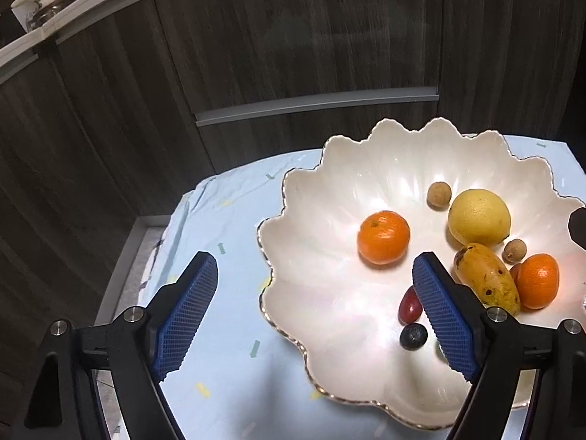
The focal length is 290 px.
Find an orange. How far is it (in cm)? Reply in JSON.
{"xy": [385, 232], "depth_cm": 23.4}
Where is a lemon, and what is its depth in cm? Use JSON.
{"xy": [478, 215], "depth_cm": 21.4}
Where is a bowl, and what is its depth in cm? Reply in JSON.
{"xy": [332, 306], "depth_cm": 21.8}
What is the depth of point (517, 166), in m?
0.247
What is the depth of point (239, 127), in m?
0.677
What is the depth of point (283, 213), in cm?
23.9
